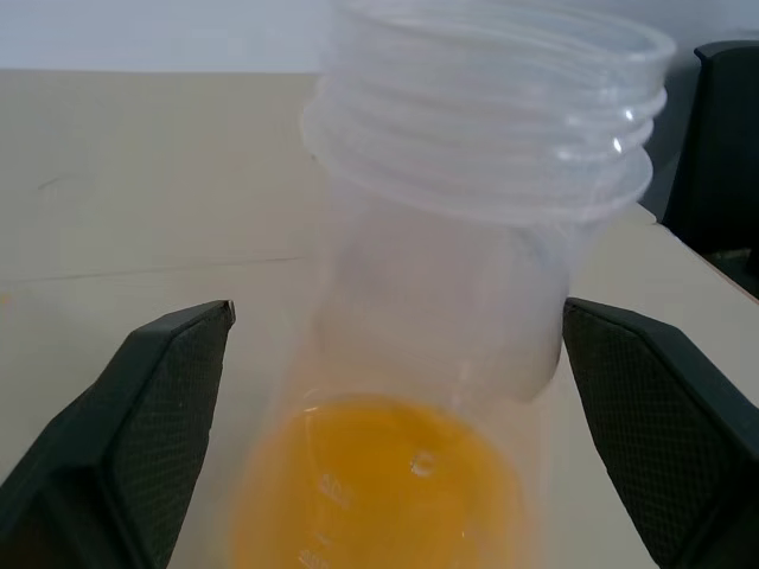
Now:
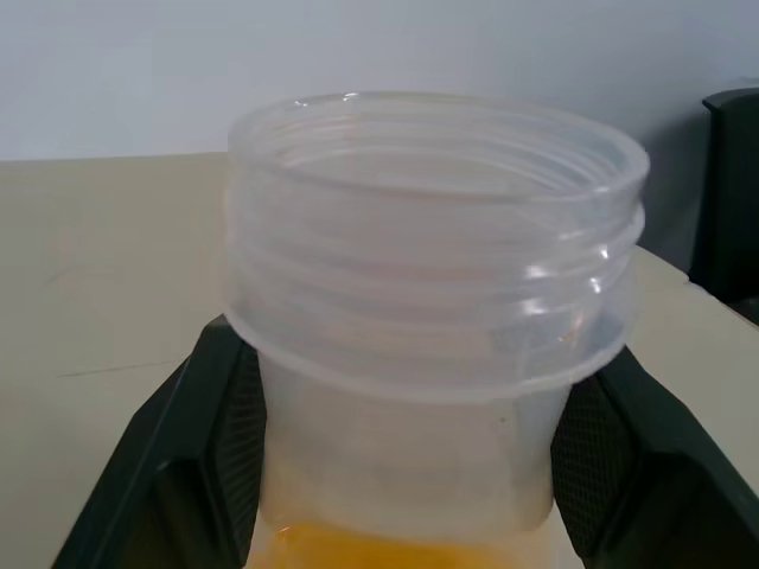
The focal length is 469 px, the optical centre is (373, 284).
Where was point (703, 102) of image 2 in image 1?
[695, 51]
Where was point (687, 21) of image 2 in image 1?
out of view
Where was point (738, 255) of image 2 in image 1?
[711, 210]
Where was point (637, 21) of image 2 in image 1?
out of view
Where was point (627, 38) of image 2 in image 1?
out of view
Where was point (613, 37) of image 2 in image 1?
out of view
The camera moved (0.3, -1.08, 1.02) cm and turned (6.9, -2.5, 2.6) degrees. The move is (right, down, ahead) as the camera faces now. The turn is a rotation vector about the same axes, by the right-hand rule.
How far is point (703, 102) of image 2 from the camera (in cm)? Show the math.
In image 1: (695, 51)
Lens distortion: small
Corrected for the turn = (695, 51) rotated by (-6.9, 2.5, -2.6) degrees = (698, 98)
Parallax in x = 698 − 703 = -5 px, too small to triangulate
Depth by eye ≈ 80.5 cm
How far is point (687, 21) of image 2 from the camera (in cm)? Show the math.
In image 1: out of view, so can't triangulate
Depth by eye ≈ 76.7 cm
